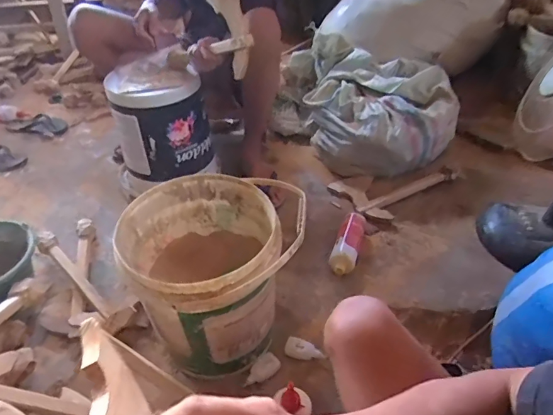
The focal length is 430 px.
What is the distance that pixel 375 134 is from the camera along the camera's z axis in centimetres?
130.2

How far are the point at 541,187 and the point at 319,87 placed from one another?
889 mm

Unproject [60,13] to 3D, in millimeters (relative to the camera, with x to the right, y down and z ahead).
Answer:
(-1011, -909, 1996)

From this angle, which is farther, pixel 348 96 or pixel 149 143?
pixel 348 96

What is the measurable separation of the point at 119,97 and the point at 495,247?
3.596 ft

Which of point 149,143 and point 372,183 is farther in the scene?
point 372,183

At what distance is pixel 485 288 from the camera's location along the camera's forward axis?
1201 mm

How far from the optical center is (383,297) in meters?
1.23

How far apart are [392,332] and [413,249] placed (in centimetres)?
79.3

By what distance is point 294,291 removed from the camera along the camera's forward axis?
1.17 meters

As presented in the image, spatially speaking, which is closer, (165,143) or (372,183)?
(165,143)

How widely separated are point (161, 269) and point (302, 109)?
37.54 inches

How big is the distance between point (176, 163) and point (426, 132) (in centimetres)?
76.7

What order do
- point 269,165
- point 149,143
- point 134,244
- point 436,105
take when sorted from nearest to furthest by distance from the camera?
point 134,244
point 149,143
point 436,105
point 269,165

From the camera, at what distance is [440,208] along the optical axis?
1516 mm

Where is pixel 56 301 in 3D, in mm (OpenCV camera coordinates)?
(-544, 233, 1049)

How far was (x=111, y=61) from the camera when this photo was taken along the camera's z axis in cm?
128.4

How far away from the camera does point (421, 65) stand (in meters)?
1.47

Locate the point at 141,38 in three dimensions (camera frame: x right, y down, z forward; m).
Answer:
(-0.381, -0.478, 1.208)

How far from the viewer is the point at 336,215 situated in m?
1.28

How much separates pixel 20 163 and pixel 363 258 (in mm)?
1246

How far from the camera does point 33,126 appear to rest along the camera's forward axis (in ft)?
5.61

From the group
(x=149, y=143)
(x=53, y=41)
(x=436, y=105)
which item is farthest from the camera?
(x=53, y=41)
